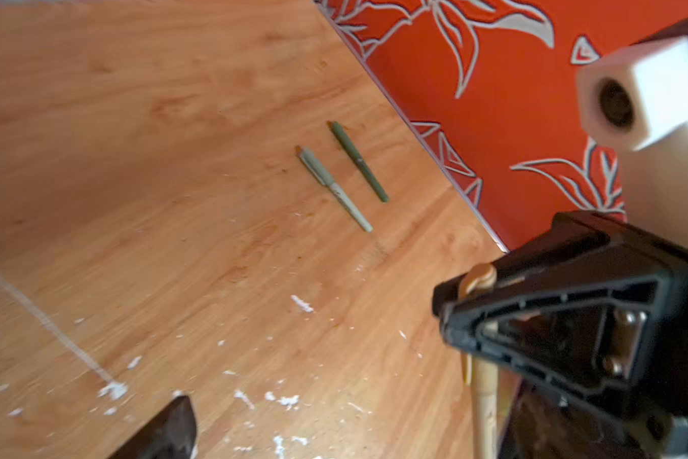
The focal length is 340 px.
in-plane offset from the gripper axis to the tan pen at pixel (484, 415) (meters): right by 0.061; down by 0.060
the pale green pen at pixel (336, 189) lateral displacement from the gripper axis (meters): left by 0.019
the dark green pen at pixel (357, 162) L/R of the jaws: right
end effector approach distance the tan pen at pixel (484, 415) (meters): 0.041
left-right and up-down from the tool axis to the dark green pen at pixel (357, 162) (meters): right by 0.011; down by 0.075
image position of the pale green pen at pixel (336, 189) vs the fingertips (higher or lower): higher
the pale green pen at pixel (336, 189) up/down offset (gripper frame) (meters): down by 0.091
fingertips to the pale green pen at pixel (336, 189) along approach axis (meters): 0.371
